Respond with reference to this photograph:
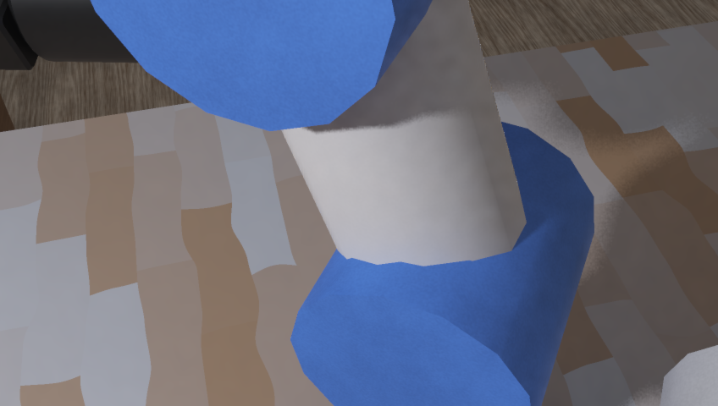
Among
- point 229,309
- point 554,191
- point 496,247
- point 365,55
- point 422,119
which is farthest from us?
point 229,309

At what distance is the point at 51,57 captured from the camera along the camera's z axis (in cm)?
29.8

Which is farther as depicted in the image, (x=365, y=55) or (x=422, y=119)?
(x=422, y=119)

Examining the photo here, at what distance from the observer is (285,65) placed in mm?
166

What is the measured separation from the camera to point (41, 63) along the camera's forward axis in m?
2.04

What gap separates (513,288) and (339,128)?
7.0 centimetres

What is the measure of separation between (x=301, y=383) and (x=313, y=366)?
171mm

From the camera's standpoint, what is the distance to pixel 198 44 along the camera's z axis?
173 mm

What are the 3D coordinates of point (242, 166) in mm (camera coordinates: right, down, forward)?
(-80, -25, 535)

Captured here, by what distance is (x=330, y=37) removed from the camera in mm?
156

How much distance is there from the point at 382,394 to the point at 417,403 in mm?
12

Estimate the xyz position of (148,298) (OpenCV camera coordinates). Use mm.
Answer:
(-123, 56, 454)

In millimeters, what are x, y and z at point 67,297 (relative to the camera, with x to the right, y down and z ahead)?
(-171, 55, 455)

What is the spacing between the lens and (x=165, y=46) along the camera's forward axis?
17.8 centimetres

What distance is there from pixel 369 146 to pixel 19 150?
1.413 ft

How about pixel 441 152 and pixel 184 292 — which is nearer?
pixel 441 152

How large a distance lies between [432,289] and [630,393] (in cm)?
24.6

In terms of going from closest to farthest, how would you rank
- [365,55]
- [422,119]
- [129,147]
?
[365,55] < [422,119] < [129,147]

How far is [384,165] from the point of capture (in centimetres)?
19.5

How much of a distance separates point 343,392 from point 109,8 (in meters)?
0.14

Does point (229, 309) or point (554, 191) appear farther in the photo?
point (229, 309)

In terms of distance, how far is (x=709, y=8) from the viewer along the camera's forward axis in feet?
7.25

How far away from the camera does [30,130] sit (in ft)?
1.85
